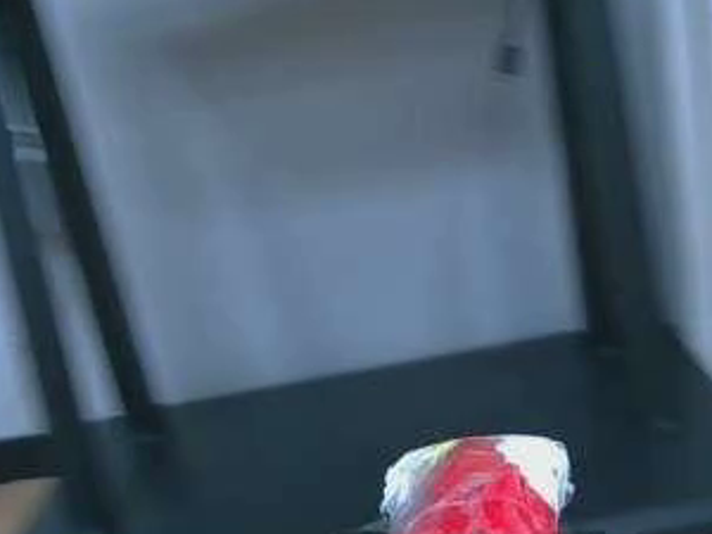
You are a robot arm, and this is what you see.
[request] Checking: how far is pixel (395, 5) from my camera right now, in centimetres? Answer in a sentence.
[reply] Looking through the camera, pixel (395, 5) is about 104.7 cm away.
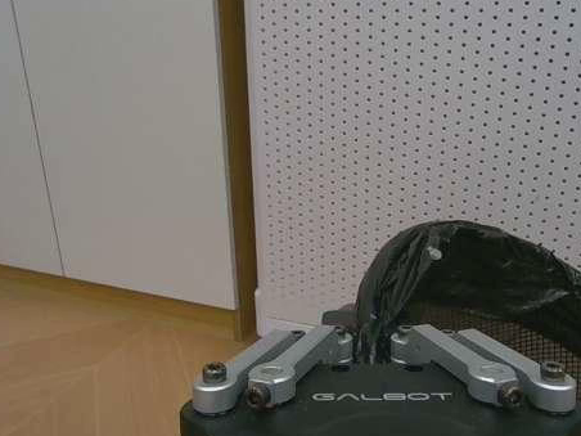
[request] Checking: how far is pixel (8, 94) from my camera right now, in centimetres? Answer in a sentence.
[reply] Looking through the camera, pixel (8, 94) is about 98.1 cm away.
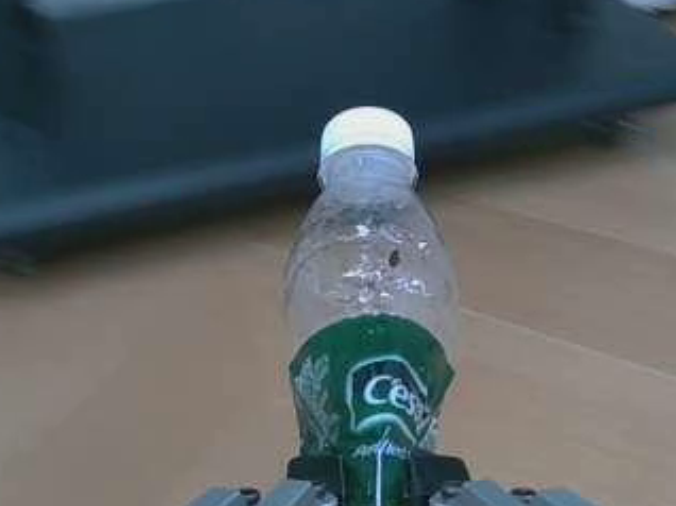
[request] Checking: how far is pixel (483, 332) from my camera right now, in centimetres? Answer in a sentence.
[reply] Looking through the camera, pixel (483, 332) is about 61.8 cm away.
